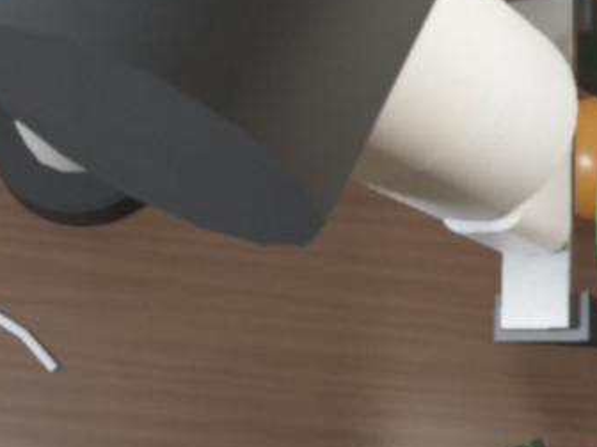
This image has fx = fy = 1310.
Which is at a greater distance from the camera, the point at (416, 421) or the point at (553, 263)?
Answer:
Out of the point at (416, 421) and the point at (553, 263), the one further from the camera is the point at (416, 421).
In this picture, how far from the camera is the point at (331, 364)? Roughly is fine.
Answer:
The z-distance from the camera to the point at (331, 364) is 76 centimetres.
Camera-to-point at (578, 206) range? Roughly is fine.
Answer:
The depth of the point at (578, 206) is 75 centimetres.
What's the range from the camera to the point at (162, 236)? Roughly is fine.
Answer:
Along the camera's viewing axis, the point at (162, 236) is 79 centimetres out.
is the point at (230, 360) closer than 100 centimetres to the camera
Answer yes or no.
Answer:
Yes
How far away does the point at (535, 378) sit from the point where this was shot? Roughly is fine.
Answer:
The point at (535, 378) appears at a camera distance of 76 centimetres.
